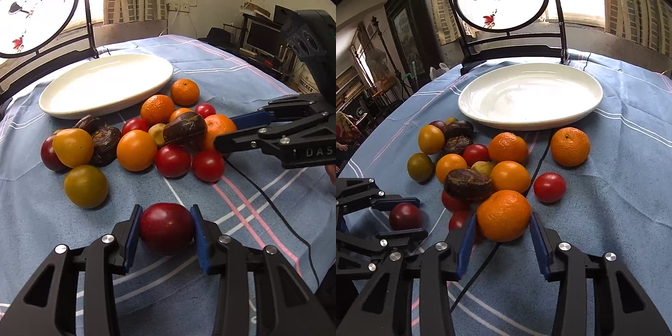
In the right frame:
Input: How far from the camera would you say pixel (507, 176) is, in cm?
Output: 14.3 cm, roughly.
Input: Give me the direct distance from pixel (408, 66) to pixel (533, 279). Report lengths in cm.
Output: Straight line: 210.5 cm.
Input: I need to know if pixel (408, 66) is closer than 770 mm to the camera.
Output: No.
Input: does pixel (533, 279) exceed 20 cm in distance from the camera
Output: No.
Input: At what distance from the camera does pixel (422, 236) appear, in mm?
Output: It's 133 mm away.
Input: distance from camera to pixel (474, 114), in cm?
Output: 24.4 cm.
